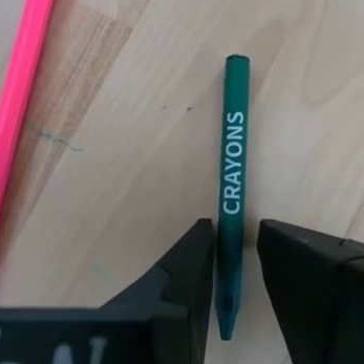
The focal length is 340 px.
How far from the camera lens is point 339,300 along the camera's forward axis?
0.058 m

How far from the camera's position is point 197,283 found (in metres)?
0.068

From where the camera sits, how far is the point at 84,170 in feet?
0.351

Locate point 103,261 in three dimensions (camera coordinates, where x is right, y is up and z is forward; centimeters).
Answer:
(-2.4, -2.4, 10.5)

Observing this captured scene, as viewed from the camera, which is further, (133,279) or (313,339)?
(133,279)

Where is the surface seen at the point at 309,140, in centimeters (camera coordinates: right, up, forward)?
(3.9, 1.3, 10.1)

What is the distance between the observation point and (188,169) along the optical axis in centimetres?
10.4

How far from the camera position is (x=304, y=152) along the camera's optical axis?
0.101 meters

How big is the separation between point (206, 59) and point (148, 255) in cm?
6.3

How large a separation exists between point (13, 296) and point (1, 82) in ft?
0.220

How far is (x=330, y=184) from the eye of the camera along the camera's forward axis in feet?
0.329

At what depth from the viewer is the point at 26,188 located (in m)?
0.108

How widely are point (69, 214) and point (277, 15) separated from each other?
9.0 centimetres

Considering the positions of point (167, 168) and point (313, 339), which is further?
point (167, 168)

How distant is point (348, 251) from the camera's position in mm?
66

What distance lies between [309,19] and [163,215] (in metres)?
0.076

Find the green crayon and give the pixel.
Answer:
[232,189]
